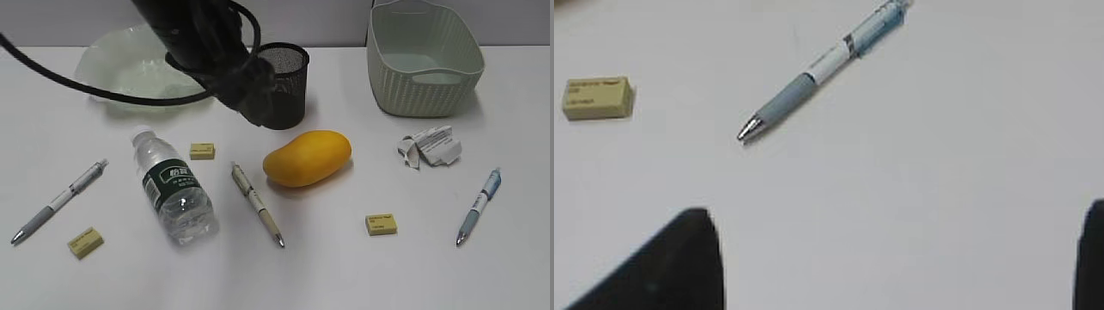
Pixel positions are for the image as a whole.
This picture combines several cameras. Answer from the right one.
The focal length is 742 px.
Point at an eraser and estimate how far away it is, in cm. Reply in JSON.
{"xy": [598, 97], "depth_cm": 40.3}
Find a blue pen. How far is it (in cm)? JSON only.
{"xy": [826, 65], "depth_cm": 42.4}
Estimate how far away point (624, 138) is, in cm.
40.0
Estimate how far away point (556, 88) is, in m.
0.420
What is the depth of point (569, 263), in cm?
35.6
